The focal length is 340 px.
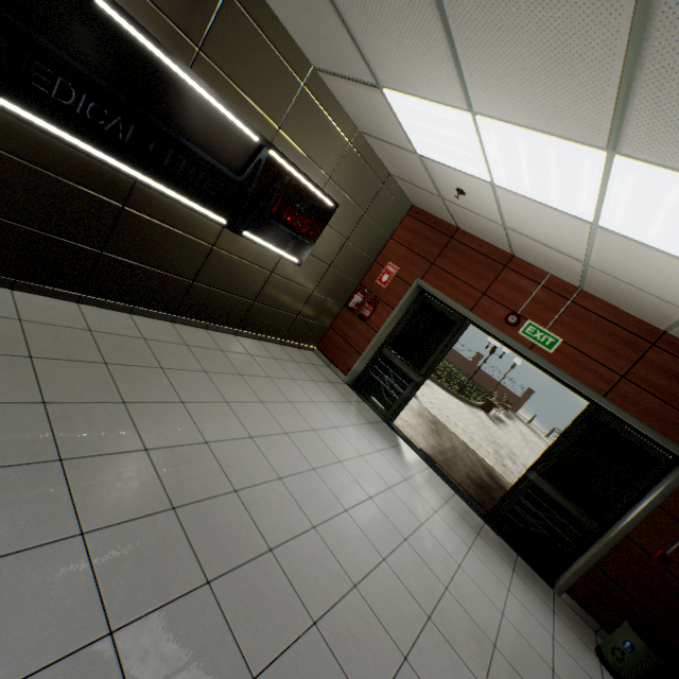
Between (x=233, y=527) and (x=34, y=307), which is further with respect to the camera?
(x=34, y=307)

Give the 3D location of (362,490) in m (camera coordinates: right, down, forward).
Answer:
(0.24, 1.60, 3.60)

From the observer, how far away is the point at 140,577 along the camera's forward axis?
1.73 meters

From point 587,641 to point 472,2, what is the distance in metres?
5.74

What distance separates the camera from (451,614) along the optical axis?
9.24 feet

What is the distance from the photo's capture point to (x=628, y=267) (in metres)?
3.19

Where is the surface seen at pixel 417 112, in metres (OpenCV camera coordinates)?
(0.70, -2.04, 3.06)

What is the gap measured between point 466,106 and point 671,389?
3971 mm

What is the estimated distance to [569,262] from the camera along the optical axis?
3.96 metres

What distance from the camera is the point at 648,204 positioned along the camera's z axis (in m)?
2.24

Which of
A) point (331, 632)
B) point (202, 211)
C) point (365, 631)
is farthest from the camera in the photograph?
point (202, 211)

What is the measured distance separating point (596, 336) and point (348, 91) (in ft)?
13.8

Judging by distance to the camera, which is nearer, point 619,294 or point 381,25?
point 381,25

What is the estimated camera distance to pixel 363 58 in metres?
2.84

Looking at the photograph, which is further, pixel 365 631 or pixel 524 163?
pixel 524 163

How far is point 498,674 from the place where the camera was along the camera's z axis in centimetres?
257

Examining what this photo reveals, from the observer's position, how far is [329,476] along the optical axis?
3455 millimetres

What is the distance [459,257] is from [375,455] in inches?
133

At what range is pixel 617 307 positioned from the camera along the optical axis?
14.0ft

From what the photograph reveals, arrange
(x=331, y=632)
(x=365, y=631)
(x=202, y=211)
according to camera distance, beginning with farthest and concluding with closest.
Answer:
1. (x=202, y=211)
2. (x=365, y=631)
3. (x=331, y=632)

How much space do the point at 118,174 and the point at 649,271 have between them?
4.80 metres

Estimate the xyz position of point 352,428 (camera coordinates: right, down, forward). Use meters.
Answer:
(0.19, 1.25, 4.79)

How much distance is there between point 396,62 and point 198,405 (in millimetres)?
3294
